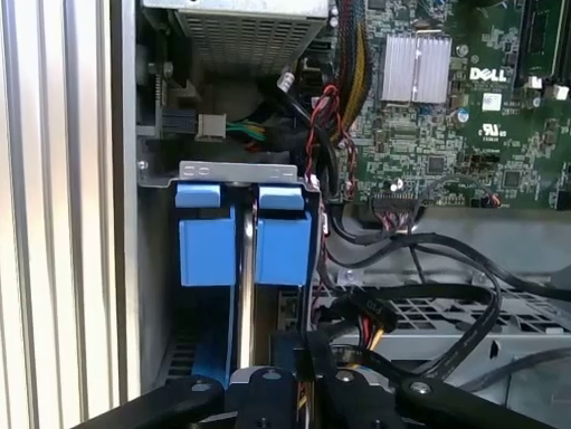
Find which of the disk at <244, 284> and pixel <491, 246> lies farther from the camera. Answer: Pixel <491, 246> lies farther out.
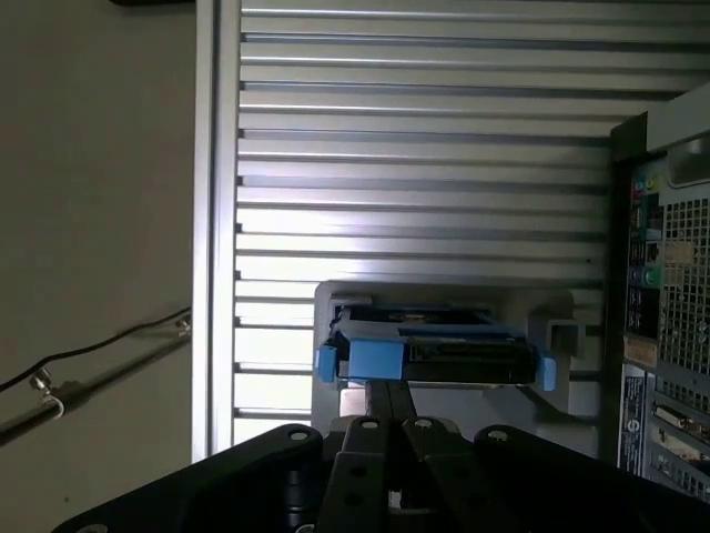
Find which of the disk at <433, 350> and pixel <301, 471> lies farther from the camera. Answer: The disk at <433, 350> lies farther out.
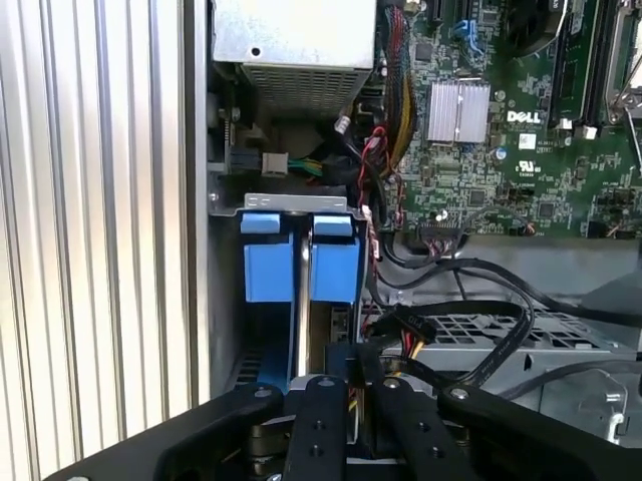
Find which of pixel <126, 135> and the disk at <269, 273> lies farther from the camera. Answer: Pixel <126, 135> lies farther out.
